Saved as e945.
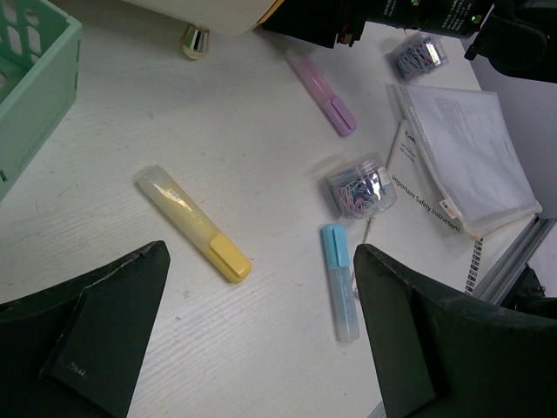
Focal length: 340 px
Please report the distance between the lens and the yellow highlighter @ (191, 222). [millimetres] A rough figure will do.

Around 274 millimeters.

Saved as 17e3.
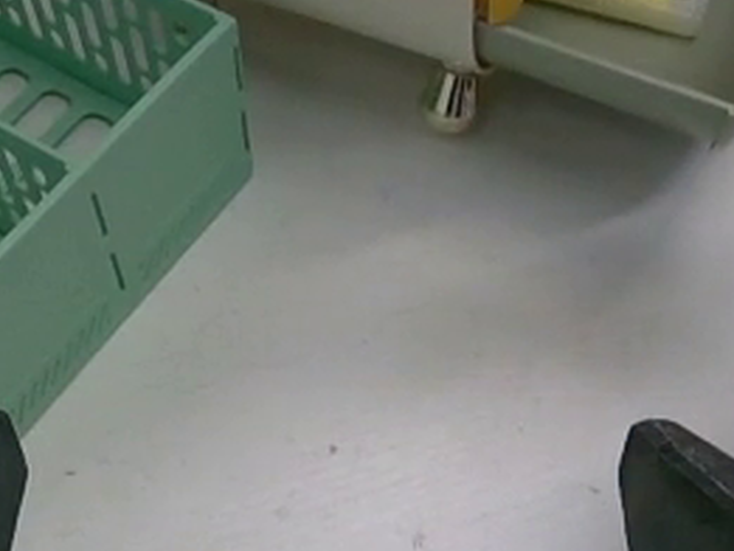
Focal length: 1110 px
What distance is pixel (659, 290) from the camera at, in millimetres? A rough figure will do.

Around 439 millimeters.

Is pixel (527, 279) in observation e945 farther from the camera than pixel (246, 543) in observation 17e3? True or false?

True.

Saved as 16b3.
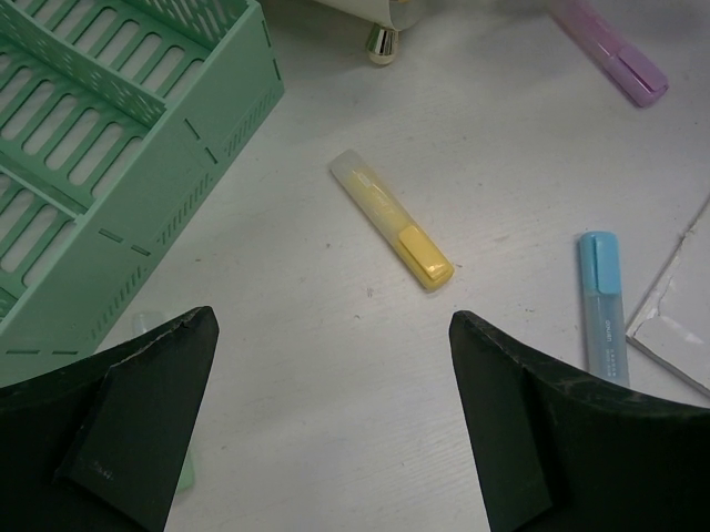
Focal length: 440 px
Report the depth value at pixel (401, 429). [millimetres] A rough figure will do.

Around 287 millimeters.

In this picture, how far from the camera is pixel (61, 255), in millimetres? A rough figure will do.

Around 227 millimeters.

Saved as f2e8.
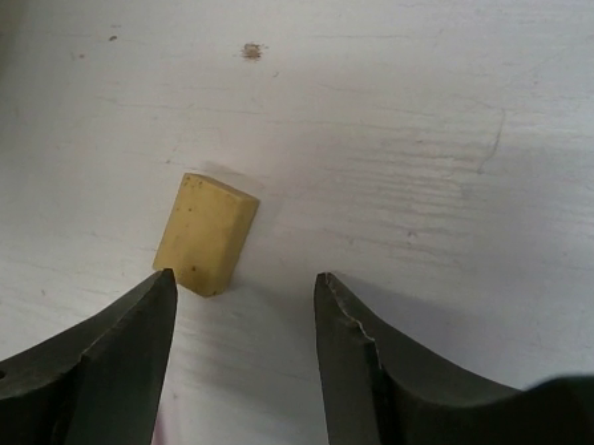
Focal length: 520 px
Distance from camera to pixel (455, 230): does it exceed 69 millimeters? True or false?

True.

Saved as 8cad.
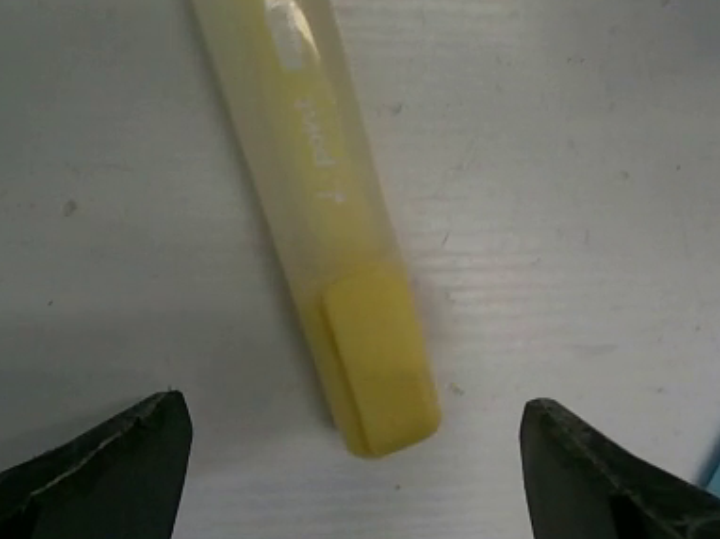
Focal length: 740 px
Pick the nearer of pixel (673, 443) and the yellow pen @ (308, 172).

The yellow pen @ (308, 172).

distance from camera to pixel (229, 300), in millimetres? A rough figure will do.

Around 159 millimeters.

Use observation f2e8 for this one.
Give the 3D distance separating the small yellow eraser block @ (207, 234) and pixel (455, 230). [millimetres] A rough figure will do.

Around 70 millimeters.

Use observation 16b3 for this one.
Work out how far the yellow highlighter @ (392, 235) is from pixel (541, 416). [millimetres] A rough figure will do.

Around 229 millimeters.

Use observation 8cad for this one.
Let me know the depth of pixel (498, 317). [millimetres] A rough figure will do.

Around 176 millimeters.

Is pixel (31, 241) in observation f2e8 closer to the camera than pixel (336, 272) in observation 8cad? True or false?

False.

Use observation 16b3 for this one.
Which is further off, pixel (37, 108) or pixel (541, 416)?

Pixel (37, 108).

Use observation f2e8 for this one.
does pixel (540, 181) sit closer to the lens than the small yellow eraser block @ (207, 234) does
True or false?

True.

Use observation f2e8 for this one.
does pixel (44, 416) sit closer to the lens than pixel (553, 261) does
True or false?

True.

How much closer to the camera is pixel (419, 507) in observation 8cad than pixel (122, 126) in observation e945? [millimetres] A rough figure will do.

87 millimeters.

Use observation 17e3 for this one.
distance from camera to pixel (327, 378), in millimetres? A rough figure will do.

Around 415 millimeters.

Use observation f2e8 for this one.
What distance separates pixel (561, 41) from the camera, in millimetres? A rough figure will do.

Around 129 millimeters.

